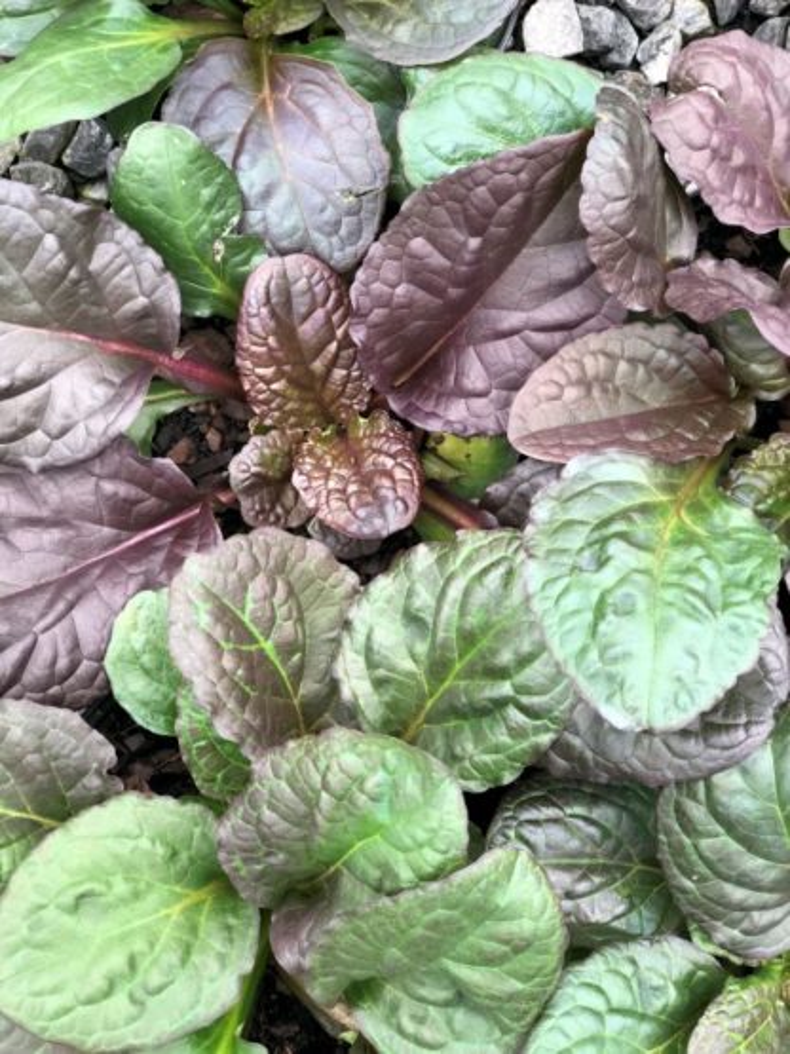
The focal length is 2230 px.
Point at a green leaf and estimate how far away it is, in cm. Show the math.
Pixel: (648, 585)
Edges: (601, 454), (695, 715)
Size in the image = sqrt((695 - 601)**2 + (715 - 454)**2) = 277 px
Real size ~ 7.3 cm
Distance from the camera = focal length * real size / size in the image = 2230 * 7.3 / 277 = 58.8 cm
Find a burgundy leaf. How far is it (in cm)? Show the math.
Pixel: (477, 287)
Edges: (397, 413), (580, 131)
Size in the image = sqrt((580 - 397)**2 + (413 - 131)**2) = 336 px
Real size ~ 9.6 cm
Distance from the camera = focal length * real size / size in the image = 2230 * 9.6 / 336 = 63.7 cm
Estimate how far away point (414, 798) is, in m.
0.57
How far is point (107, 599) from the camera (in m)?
0.65
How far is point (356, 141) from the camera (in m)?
0.65
